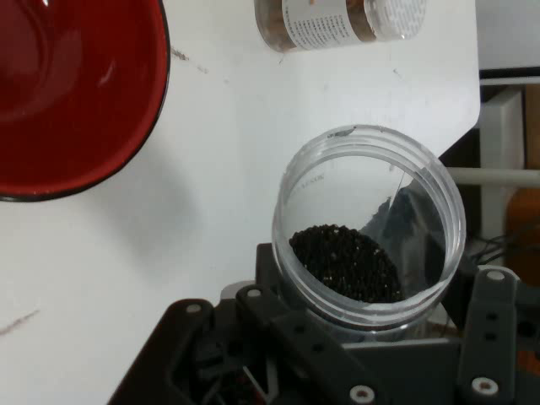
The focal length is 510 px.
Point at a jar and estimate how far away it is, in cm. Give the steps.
Position in the image: (291, 24)
Edge pixels: (258, 26), (421, 26)
Span in pixels = 421 − 258 = 163 px
Actual span ≈ 12.8 cm
Depth = focal length × actual span / span in pixels = 510 × 12.8 / 163 = 40.0 cm
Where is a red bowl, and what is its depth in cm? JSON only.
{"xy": [85, 63], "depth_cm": 29.4}
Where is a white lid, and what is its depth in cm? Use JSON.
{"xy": [394, 18], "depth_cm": 35.6}
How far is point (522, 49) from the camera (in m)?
1.108
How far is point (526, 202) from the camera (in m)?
1.242
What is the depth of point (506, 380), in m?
0.096
